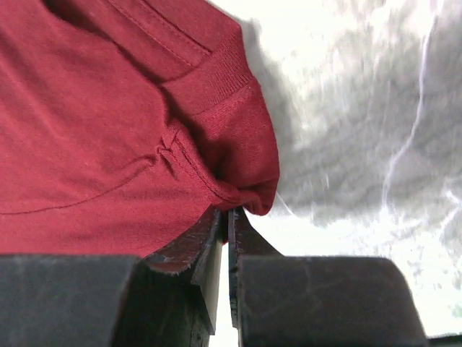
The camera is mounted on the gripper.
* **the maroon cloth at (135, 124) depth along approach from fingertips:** 1.0 in
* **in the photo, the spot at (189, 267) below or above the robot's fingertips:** below
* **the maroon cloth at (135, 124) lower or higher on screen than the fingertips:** higher
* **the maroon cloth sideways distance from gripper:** 1.8 in to the left
